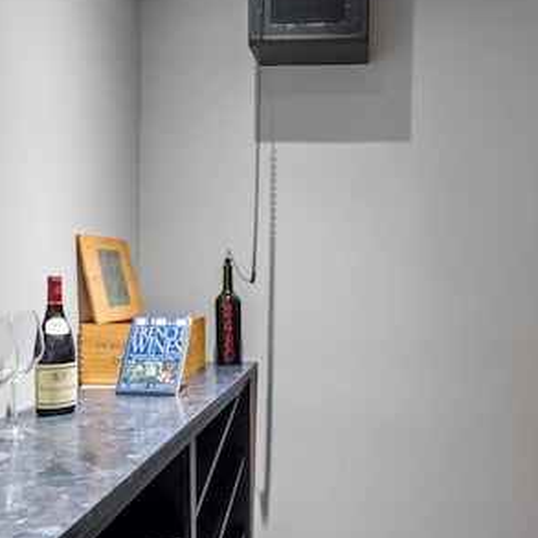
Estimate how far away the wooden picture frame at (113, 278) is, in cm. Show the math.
Opposite edges: (101, 235), (114, 323)
Real size: about 27.7 cm
Apparent size = sqrt((114 - 101)^2 + (323 - 235)^2) = 89 px
Focal length: about 670 px
Distance from the camera = focal length * real size / apparent size = 670 * 27.7 / 89 = 208.5 cm
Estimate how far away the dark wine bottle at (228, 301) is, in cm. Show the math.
Opposite edges: (227, 251), (228, 366)
Real size: about 40.6 cm
Apparent size = sqrt((228 - 227)^2 + (366 - 251)^2) = 115 px
Distance from the camera = focal length * real size / apparent size = 670 * 40.6 / 115 = 236.5 cm
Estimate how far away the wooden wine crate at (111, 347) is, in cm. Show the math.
Opposite edges: (78, 356), (206, 346)
Real size: about 37.5 cm
Apparent size = sqrt((206 - 78)^2 + (356 - 346)^2) = 128 px
Distance from the camera = focal length * real size / apparent size = 670 * 37.5 / 128 = 196.3 cm
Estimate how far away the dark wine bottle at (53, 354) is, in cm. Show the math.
Opposite edges: (55, 275), (55, 415)
Real size: about 33.0 cm
Apparent size = 415 - 275 = 140 px
Distance from the camera = focal length * real size / apparent size = 670 * 33.0 / 140 = 157.9 cm
